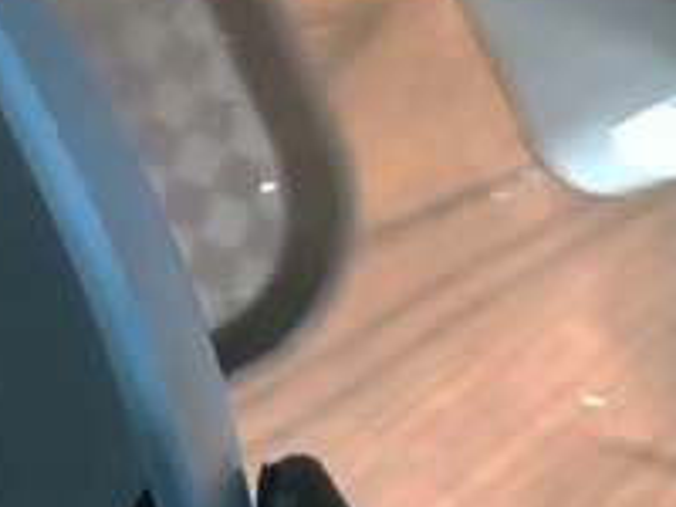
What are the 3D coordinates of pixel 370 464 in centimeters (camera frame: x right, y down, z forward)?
(0.7, 5.6, 30.6)

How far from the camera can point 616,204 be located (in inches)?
13.98

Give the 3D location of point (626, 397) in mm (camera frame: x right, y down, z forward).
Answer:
(86, 42, 350)

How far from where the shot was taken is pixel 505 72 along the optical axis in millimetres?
336

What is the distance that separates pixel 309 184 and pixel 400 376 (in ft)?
0.20

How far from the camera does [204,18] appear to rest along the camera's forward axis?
29.2 centimetres

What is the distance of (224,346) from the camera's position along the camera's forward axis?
0.930 feet

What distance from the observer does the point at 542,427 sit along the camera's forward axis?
0.33 m

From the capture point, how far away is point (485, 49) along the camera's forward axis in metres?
0.34

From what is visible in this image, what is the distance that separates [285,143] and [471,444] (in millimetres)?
100

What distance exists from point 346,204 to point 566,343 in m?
0.09

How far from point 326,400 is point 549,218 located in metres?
0.09

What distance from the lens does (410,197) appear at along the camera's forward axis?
1.052 ft

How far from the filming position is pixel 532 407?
333mm

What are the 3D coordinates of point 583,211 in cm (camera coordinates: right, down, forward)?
(7.4, -1.4, 34.9)

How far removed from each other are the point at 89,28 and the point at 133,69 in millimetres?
16

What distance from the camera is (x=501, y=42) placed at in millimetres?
332
